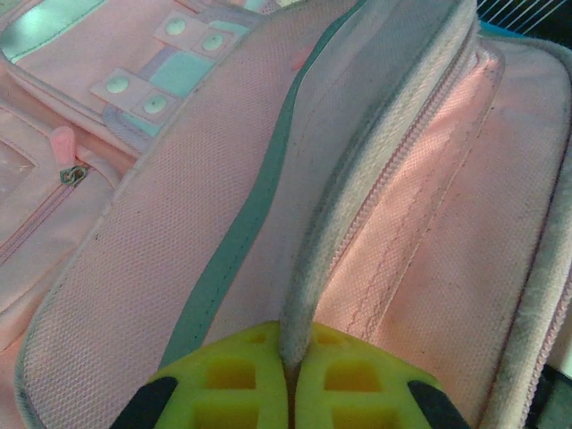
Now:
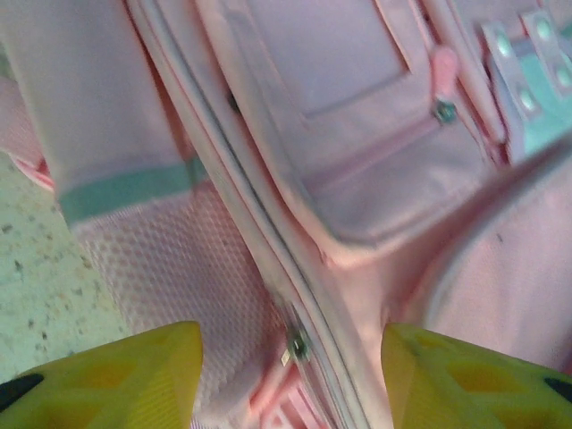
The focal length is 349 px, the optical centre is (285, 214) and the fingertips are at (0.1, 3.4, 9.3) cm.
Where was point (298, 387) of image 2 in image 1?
out of view
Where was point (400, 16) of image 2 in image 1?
[17, 131]
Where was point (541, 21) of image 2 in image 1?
[170, 24]
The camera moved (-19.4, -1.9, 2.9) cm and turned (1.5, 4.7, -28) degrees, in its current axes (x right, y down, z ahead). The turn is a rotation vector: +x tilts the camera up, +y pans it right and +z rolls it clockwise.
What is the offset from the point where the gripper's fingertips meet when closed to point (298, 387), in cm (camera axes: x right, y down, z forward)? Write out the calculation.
Match in image 1: out of view, so can't triangulate
Estimated depth ~ 14.2 cm
Right of the camera = (x - centre x) * depth / focal length = (298 - 285) * 14.2 / 349 = 0.5 cm
Down from the camera = (y - centre y) * depth / focal length = (387 - 214) * 14.2 / 349 = 7.0 cm
Offset = (right, down, depth) - fingertips = (0.5, 7.0, 14.2) - (0.1, 3.4, 9.3) = (0.4, 3.6, 4.9) cm
Between the fingers? no
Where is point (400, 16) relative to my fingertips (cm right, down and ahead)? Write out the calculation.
Match in image 1: (17, 131)
Lens distortion: small
With the camera's turn undone = (17, 131) rotated by (-1.5, -4.7, 28) degrees = (47, 7)
Shift in x = 47 - 400 = -353 px
Pixels from centre = 47 - 285 = -238 px
Depth = (focal length * move right - pixels from centre * move ahead) / shift = (349 * (-19.4) - (-238) * 2.9) / (-353) = (-6770.6 - (-690.2)) / (-353) = -6080.4 / (-353) = 17.2 cm
Right of the camera = (x - centre x) * depth / focal length = (400 - 285) * 17.2 / 349 = 5.7 cm
Down from the camera = (y - centre y) * depth / focal length = (16 - 214) * 17.2 / 349 = -9.8 cm
Offset = (right, down, depth) - fingertips = (5.7, -9.8, 17.2) - (0.1, 3.4, 9.3) = (5.6, -13.2, 7.9) cm
Between the fingers? no
